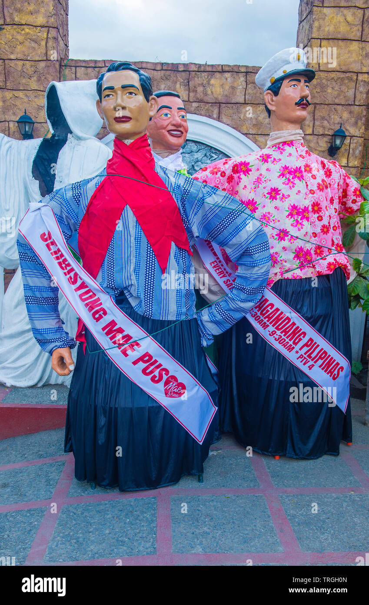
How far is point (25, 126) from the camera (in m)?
3.64
